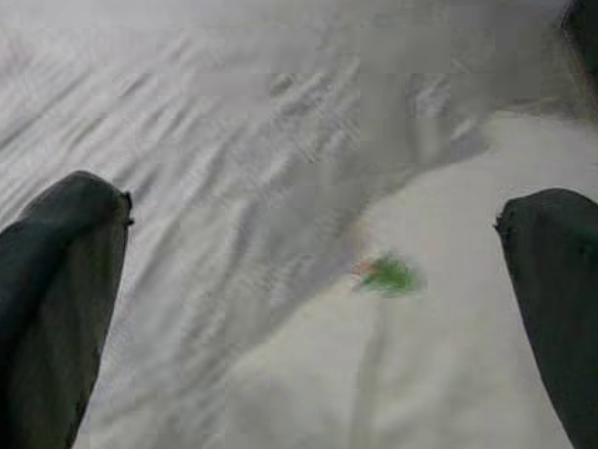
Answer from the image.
- farther from camera: point (x=145, y=408) than point (x=314, y=16)? Return a boolean.
- false
- From this vantage point, how far off is point (x=231, y=103)? Answer in centimeters.
- 76.2 cm
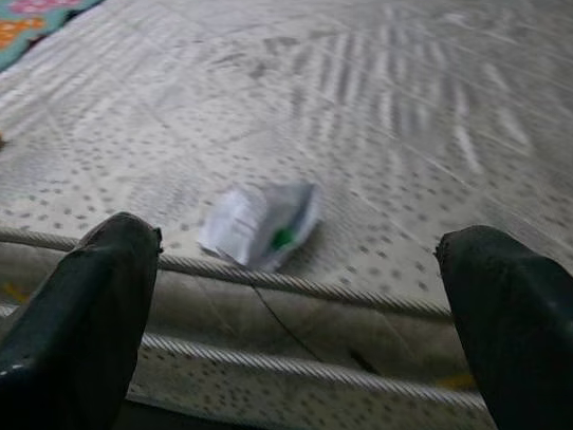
- farther from camera: point (x=283, y=367) than point (x=486, y=8)? Return a boolean.
- false
- From this vantage point, how far off is point (x=306, y=381)? Answer in centimeters.
- 33.9 cm
